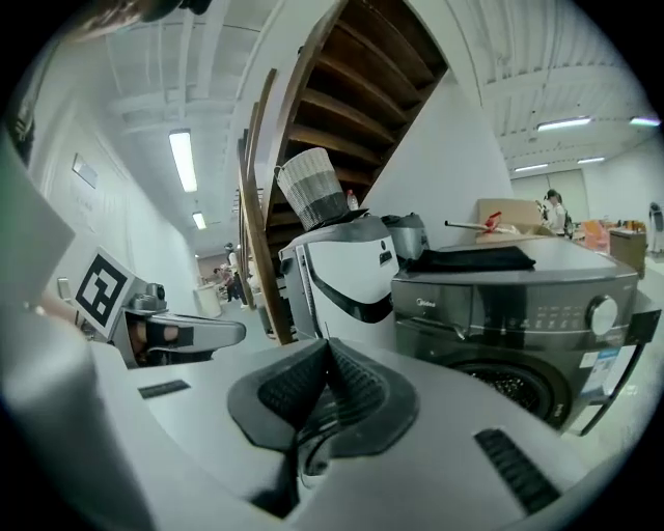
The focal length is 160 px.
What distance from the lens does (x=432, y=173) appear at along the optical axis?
1329mm

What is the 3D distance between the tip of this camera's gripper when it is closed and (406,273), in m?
0.386

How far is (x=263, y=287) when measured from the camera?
1489mm

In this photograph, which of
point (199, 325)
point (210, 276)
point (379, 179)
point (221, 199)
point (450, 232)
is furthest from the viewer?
point (210, 276)

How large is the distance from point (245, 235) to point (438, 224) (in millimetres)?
2464

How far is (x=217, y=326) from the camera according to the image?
13.6cm

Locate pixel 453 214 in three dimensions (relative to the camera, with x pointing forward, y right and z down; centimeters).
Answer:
(130.8, 120.1, -49.5)

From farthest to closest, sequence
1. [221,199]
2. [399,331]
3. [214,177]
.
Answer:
1. [221,199]
2. [214,177]
3. [399,331]

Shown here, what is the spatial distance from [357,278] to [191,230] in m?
5.949

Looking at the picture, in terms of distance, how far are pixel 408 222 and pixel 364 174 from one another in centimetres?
93.6

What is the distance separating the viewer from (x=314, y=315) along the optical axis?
85.9cm

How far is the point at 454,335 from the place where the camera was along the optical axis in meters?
0.285

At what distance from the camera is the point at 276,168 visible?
2.850ft

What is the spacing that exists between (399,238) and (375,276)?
0.662 metres

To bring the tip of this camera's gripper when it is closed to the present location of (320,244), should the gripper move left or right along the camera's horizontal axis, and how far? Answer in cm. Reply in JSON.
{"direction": "left", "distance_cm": 5.9}

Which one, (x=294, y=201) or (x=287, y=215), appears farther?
(x=287, y=215)

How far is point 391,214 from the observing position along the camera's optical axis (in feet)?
5.826

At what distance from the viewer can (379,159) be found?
159.0cm

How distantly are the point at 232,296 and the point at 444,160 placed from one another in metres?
6.229

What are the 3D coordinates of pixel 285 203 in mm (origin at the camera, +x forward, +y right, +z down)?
(1508, -490, -611)

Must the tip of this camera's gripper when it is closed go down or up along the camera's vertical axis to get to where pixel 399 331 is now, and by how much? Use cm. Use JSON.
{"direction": "down", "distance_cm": 14.8}

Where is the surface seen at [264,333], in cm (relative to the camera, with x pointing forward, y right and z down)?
(206.0, -101.4, 101.8)

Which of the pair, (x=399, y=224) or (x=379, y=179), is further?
(x=379, y=179)

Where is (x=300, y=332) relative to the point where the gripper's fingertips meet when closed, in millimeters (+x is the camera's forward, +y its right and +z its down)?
(954, -234, 443)

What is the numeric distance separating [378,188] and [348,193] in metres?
1.026

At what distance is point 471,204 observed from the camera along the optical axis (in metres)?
1.171

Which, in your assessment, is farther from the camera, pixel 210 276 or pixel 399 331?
pixel 210 276
